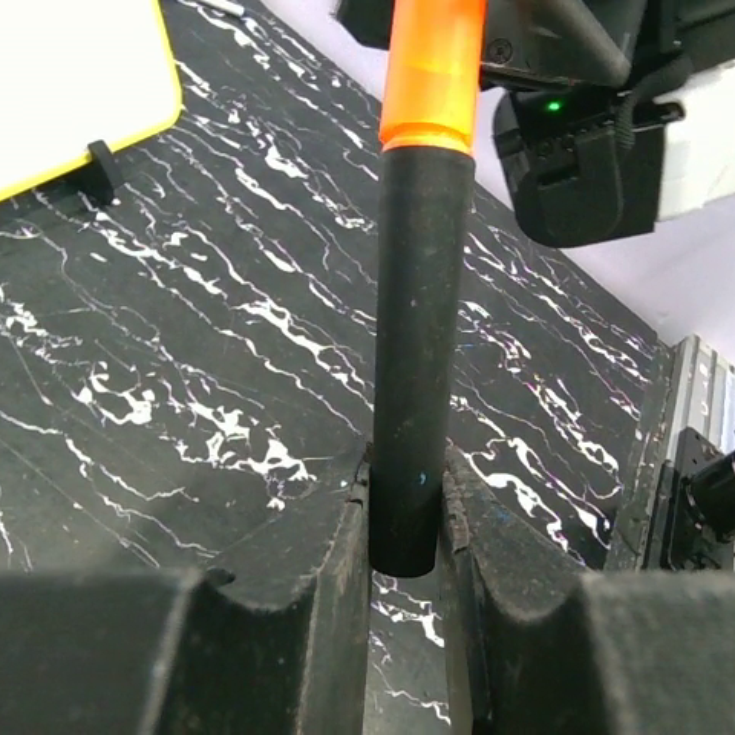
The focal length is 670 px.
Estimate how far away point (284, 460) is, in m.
0.406
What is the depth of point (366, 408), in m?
0.468
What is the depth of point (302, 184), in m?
0.590
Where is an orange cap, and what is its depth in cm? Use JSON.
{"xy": [434, 65], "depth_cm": 10.9}
